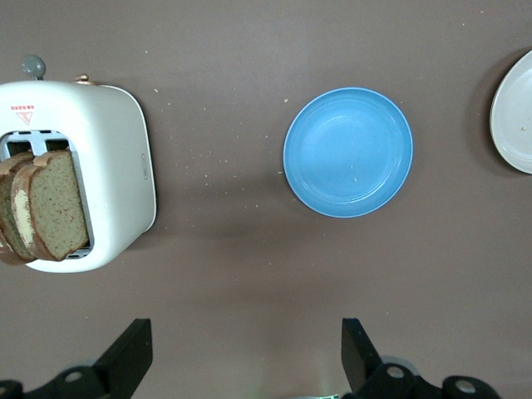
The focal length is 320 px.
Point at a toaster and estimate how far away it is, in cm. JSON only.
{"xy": [84, 116], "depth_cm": 34.2}
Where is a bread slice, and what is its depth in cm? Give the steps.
Pixel: (45, 193)
Edges: (37, 157), (57, 260)
Size in the image = √((57 - 37)² + (260 - 157)²) = 105 px
Physical size ≈ 10.6 cm
Distance from the camera = focal length × physical size / size in the image = 320 × 10.6 / 105 = 32.3 cm
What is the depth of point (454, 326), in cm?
60.5
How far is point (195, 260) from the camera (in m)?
0.56
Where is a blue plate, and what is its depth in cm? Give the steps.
Pixel: (350, 147)
Edges: (301, 199), (395, 105)
Size in the image = √((395 - 301)² + (199 - 105)²) = 133 px
Physical size ≈ 19.7 cm
Distance from the camera = focal length × physical size / size in the image = 320 × 19.7 / 133 = 47.4 cm
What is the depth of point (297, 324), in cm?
60.1
